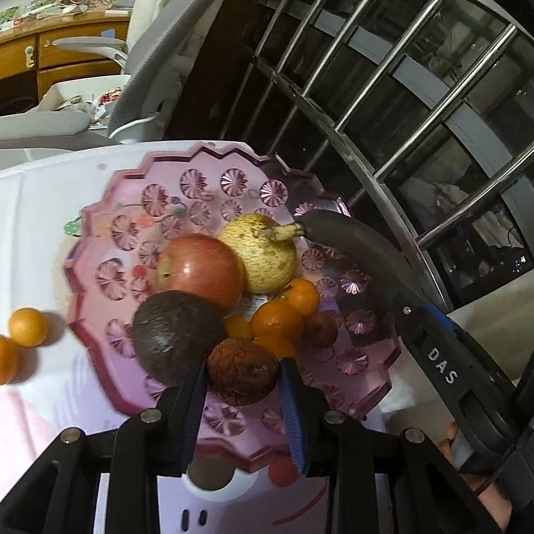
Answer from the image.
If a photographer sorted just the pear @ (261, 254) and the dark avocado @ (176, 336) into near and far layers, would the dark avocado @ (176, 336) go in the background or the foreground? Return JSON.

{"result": "the foreground"}

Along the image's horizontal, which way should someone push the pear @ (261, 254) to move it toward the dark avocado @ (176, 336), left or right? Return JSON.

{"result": "left"}

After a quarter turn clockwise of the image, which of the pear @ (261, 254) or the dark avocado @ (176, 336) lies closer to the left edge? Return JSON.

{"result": "the dark avocado"}

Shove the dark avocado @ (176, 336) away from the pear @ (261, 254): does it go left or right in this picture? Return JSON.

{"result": "left"}

